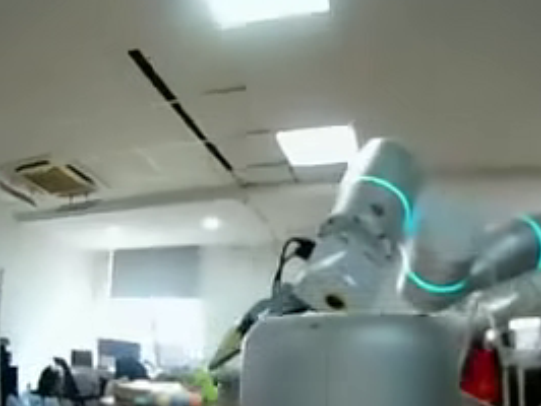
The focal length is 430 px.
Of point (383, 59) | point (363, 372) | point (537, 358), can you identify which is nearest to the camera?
point (363, 372)

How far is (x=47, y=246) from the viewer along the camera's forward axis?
525.4 centimetres

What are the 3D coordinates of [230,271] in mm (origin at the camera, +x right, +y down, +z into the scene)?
(-485, 804, 5105)

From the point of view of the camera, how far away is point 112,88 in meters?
2.72

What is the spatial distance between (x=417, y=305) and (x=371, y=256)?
0.525ft

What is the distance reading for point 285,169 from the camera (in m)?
3.95

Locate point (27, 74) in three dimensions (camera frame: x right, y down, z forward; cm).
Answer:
(-165.4, -86.2, 245.6)

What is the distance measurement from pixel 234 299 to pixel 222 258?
1.715 ft

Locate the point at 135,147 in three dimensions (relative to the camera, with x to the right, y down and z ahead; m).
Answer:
(-1.157, -0.477, 3.515)

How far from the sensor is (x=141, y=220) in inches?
193.20

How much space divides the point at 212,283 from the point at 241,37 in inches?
134.06

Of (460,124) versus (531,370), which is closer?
(460,124)

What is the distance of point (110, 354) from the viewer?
5.06 meters

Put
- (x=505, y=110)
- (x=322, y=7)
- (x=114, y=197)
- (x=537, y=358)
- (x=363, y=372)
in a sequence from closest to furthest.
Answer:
(x=363, y=372) → (x=322, y=7) → (x=505, y=110) → (x=537, y=358) → (x=114, y=197)

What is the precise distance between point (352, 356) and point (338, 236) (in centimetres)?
41.6

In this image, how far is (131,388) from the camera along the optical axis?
205.3cm

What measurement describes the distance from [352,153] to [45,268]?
4.21 m

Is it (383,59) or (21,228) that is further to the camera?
(21,228)

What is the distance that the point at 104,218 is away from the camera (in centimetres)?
482.9

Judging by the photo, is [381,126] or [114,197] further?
[114,197]

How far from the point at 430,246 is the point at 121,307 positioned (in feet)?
17.59

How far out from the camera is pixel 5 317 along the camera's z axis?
14.287 ft

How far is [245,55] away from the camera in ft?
8.09
